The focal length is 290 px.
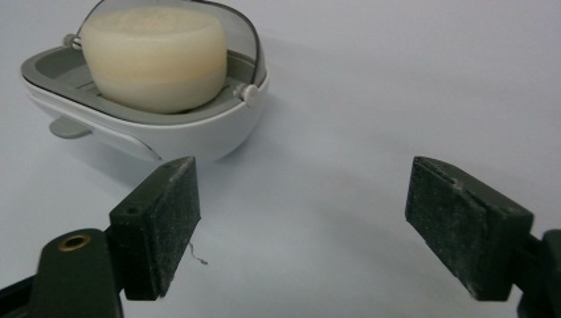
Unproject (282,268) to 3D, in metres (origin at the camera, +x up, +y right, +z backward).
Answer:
(-0.054, 0.001, -0.142)

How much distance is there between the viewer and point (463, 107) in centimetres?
15.9

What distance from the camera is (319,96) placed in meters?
0.18

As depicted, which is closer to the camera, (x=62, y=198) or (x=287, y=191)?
(x=287, y=191)

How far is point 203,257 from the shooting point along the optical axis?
152mm

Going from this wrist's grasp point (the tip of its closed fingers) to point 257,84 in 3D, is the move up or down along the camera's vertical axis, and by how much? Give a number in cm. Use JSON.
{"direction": "up", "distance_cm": 4.5}

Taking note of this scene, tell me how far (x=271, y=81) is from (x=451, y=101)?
0.359 ft

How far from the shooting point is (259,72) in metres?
0.15

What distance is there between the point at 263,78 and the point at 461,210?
0.390ft

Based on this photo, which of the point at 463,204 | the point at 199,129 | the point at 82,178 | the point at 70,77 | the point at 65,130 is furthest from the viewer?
the point at 82,178

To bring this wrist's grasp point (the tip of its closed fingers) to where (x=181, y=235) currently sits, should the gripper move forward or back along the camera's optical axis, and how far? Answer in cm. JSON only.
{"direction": "back", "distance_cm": 3.2}

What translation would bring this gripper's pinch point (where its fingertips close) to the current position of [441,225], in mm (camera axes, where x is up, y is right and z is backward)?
(-12, 36, 32)

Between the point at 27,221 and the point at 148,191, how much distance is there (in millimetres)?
174

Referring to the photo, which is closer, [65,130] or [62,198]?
[65,130]

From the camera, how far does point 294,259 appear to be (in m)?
0.14

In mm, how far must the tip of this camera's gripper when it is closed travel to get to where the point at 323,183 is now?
47

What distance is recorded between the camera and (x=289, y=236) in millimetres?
148

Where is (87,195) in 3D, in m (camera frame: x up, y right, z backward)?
(-0.024, -0.123, -0.184)

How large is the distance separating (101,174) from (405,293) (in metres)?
0.19

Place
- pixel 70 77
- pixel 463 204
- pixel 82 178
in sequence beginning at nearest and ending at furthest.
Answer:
pixel 463 204
pixel 70 77
pixel 82 178

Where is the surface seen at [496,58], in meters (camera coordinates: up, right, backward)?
(0.058, 0.127, -0.167)

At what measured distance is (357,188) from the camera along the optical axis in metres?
0.15

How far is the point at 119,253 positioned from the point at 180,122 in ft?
0.22

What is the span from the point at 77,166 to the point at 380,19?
0.758 ft

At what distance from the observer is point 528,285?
0.06 m

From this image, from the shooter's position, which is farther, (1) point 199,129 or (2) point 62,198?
(2) point 62,198

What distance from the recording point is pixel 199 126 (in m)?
0.12
